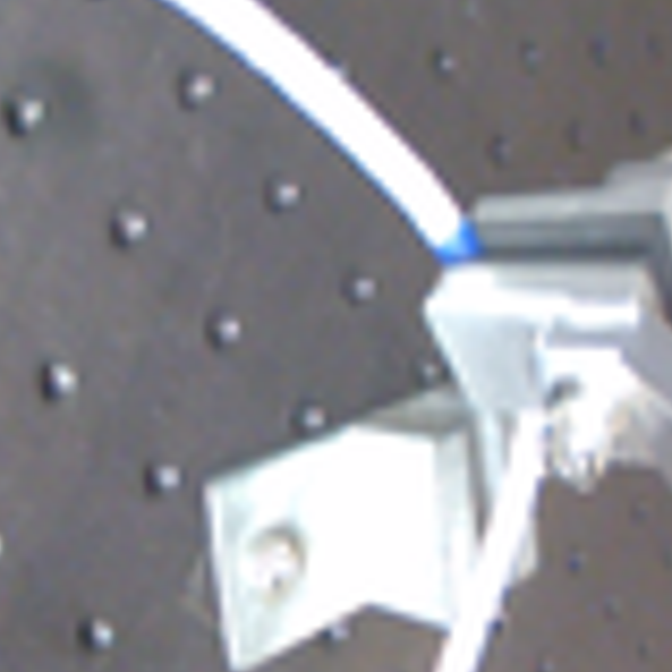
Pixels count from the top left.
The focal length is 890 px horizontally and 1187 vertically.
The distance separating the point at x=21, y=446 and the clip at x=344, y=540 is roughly 69 millimeters.
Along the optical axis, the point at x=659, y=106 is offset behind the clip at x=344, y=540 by 89 millimeters.
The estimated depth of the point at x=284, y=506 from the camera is 173 millimeters.
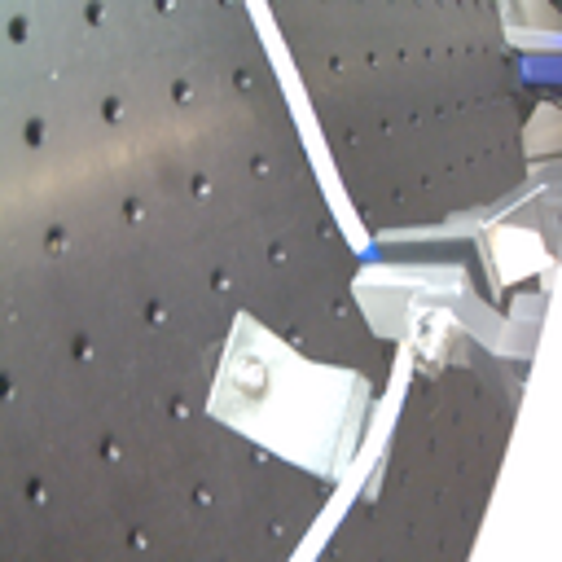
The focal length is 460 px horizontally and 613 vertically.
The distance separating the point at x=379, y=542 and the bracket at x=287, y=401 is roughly 82 millimeters.
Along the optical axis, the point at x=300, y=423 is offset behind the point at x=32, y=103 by 45 millimeters.
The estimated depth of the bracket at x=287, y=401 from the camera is 164 millimeters.
